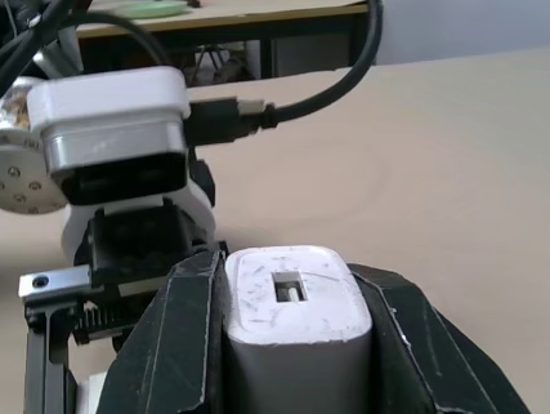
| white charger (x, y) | (296, 324) |
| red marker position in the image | No red marker in view |
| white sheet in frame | No |
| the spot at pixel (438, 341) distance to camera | 2.7 inches |
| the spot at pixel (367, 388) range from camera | 3.0 inches |
